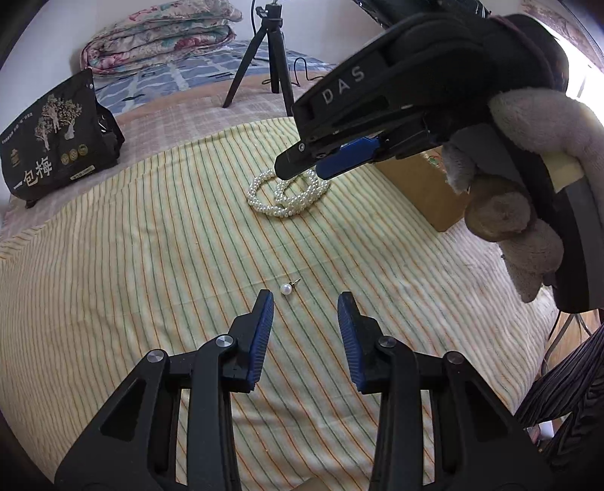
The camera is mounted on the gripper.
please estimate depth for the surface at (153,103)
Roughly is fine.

343 millimetres

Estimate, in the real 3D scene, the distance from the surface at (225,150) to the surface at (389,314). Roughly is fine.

246 millimetres

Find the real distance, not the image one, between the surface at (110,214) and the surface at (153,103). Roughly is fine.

318 millimetres

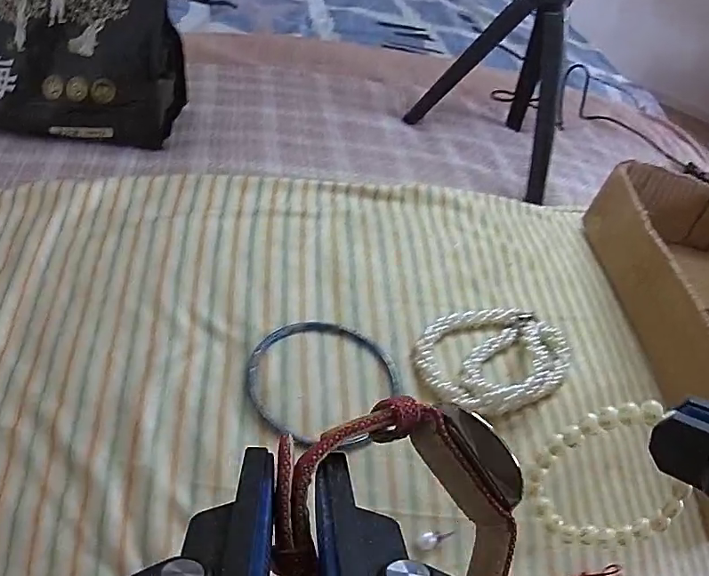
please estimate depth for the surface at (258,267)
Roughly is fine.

289 millimetres

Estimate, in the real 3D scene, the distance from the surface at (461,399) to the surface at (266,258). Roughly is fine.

127 millimetres

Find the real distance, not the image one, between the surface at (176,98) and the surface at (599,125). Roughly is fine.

451 millimetres

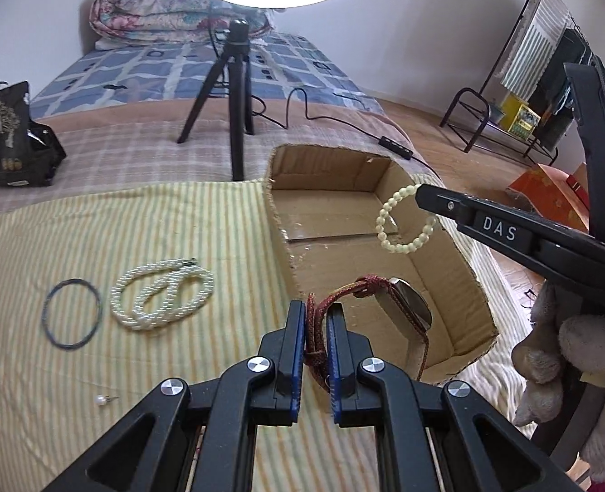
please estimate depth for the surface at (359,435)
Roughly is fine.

185 millimetres

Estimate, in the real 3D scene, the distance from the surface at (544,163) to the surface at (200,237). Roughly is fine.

3411 millimetres

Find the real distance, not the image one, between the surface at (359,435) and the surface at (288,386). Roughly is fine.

170 millimetres

